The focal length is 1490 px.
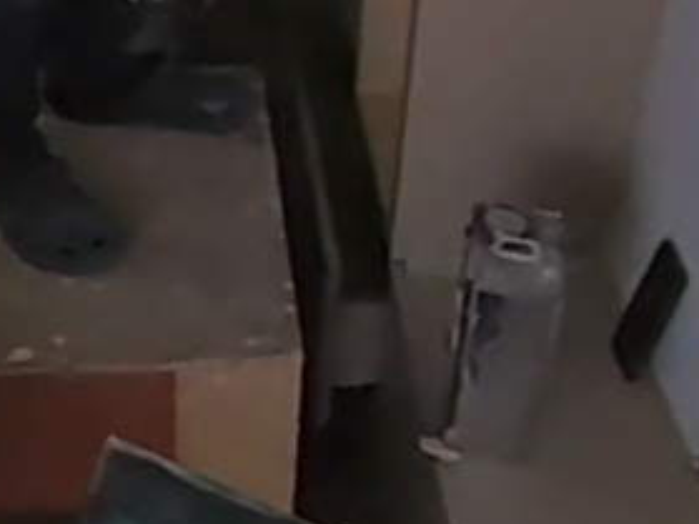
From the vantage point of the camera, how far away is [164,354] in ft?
5.378

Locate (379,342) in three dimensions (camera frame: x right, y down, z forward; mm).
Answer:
(44, 119, 2212)

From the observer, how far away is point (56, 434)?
1630 millimetres

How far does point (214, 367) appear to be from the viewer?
1.642m

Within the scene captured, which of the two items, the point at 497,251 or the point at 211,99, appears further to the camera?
the point at 211,99

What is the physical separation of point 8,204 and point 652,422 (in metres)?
0.808

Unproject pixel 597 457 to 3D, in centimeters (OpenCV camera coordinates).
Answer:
(29.6, 23.3, 178.6)

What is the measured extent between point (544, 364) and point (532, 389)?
0.109ft

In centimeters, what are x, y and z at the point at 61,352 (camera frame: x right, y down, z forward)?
(-31.3, 9.8, 161.1)

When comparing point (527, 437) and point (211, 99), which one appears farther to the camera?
point (211, 99)

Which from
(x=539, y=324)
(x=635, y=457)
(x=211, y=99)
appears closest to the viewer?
(x=539, y=324)

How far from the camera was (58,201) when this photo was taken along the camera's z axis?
1.675 meters

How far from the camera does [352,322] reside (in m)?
2.214

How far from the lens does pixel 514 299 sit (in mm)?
1618

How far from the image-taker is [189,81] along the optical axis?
1.966m

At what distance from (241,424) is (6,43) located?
581mm

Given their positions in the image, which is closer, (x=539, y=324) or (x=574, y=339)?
(x=539, y=324)

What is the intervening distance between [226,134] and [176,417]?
0.460 m

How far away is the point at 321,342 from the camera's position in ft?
7.324

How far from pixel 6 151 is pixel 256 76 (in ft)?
1.588

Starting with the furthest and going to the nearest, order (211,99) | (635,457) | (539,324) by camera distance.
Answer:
(211,99) > (635,457) > (539,324)

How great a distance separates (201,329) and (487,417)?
13.87 inches

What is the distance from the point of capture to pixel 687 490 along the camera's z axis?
1815 mm
